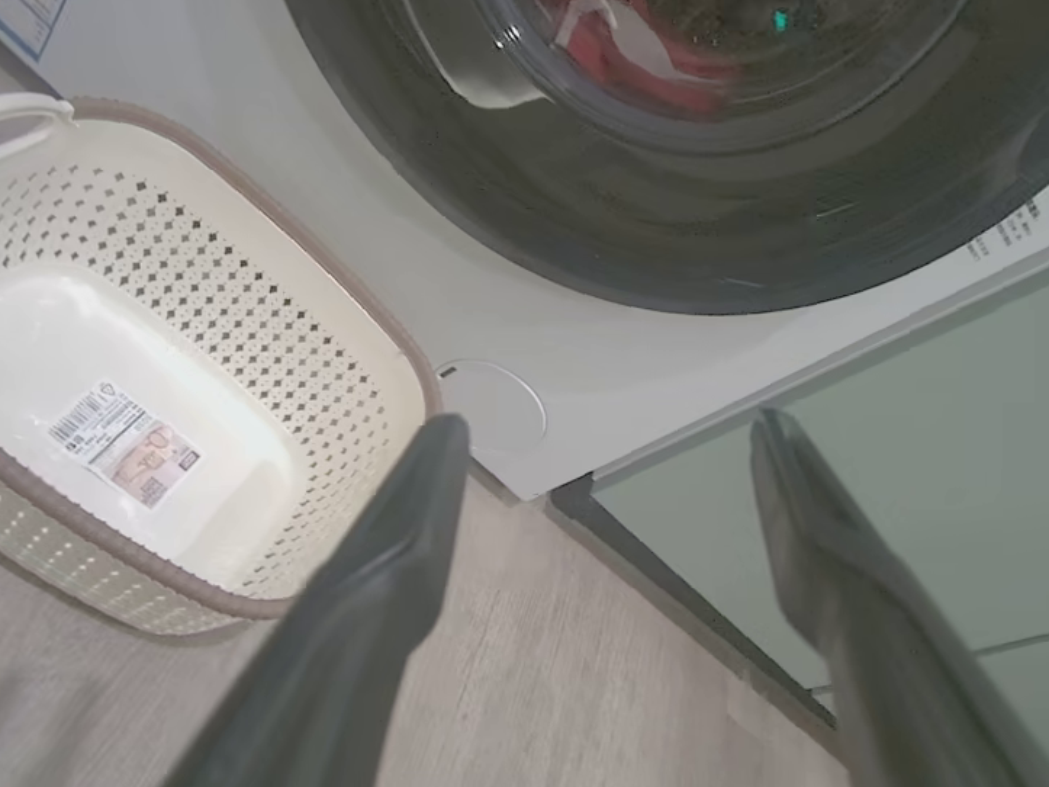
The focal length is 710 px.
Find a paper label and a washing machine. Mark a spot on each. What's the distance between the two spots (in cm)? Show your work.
Paper label: pixel (131, 449), depth ≈ 50.1 cm
Washing machine: pixel (685, 103), depth ≈ 51.6 cm
Difference across the image ≈ 47.0 cm
Depth difference = 51.6 − 50.1 = 1.5 cm
Distance = √(difference across the image² + depth difference²) = √(47.0² + 1.5²) = 47.0 cm
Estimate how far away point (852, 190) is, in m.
0.444
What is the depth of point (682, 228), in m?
0.481
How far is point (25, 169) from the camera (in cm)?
41.7
